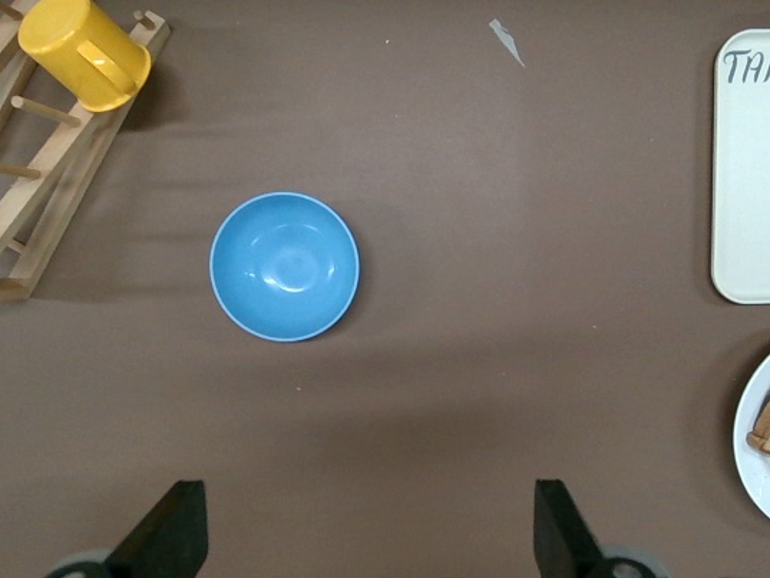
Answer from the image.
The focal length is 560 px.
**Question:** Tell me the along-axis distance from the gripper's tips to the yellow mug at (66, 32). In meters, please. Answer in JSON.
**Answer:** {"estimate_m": 0.277}

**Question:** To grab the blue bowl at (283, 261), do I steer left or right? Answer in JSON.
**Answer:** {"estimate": "left"}

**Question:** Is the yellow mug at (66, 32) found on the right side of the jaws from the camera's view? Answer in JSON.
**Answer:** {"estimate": false}

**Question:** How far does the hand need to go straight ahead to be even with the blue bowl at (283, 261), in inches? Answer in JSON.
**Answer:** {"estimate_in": 14.8}

